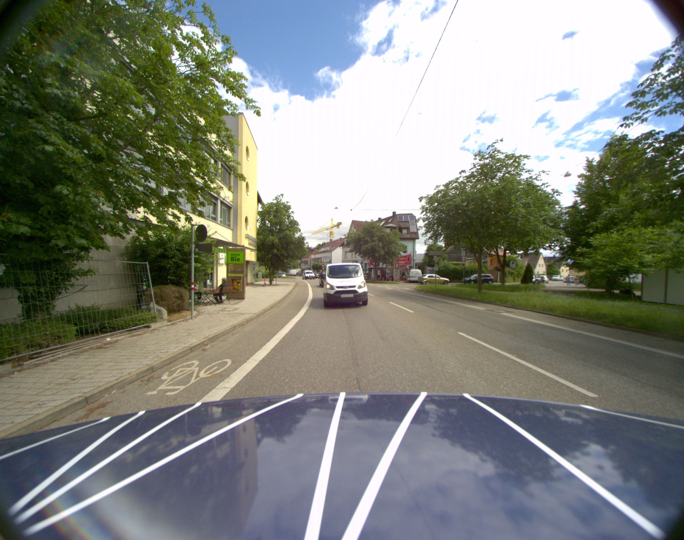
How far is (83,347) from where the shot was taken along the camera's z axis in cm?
517

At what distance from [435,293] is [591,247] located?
37.2 ft

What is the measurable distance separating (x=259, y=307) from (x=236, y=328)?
4.58 m

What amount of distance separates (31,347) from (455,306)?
13.3 metres

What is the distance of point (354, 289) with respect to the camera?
10.5 meters

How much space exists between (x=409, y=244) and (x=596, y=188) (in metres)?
25.2

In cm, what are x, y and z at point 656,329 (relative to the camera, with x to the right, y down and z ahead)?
(831, 151, 638)

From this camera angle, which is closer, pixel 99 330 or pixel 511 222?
pixel 99 330

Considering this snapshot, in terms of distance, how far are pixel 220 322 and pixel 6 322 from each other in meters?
4.62

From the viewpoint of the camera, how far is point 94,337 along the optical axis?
642 centimetres

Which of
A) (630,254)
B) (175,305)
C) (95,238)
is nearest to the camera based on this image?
(95,238)

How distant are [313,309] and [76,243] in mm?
7658

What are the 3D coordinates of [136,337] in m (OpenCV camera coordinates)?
(-5.47, 1.72, 6.35)

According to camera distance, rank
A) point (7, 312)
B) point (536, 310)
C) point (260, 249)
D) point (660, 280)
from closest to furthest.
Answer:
point (7, 312)
point (536, 310)
point (660, 280)
point (260, 249)

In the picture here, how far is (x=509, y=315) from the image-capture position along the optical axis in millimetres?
9544

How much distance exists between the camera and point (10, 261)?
402 centimetres

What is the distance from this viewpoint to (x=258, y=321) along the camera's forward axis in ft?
29.1

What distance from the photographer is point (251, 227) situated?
24.0 meters

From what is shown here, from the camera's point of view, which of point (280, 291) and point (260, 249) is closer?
point (280, 291)

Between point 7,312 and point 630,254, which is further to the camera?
point 630,254

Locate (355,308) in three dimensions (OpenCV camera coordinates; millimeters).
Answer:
(524, 1612, 10863)

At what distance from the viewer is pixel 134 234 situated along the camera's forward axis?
23.3 ft

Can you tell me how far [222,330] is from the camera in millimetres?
7253
